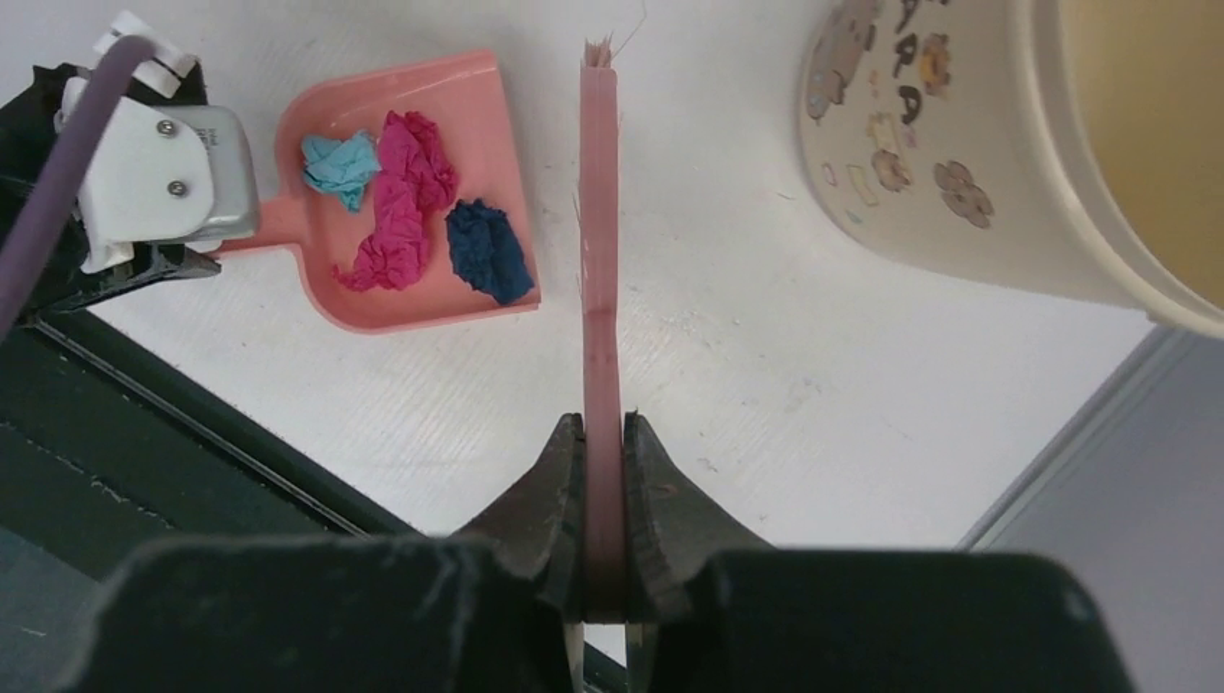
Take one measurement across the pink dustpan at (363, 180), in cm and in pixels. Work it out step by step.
Physical size ≈ 15.0 cm
Edges: (345, 78), (391, 330)
Size in the image = √((391 − 345)² + (330 − 78)²) = 256 px
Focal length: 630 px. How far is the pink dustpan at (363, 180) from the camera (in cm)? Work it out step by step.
Distance = focal length × physical size ÷ size in the image = 630 × 15.0 ÷ 256 = 36.9 cm
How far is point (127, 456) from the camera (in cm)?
42.8
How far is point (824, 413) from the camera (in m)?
0.456
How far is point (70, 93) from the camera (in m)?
0.224
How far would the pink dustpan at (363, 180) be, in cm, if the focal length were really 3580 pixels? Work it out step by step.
Distance = focal length × physical size ÷ size in the image = 3580 × 15.0 ÷ 256 = 209.8 cm
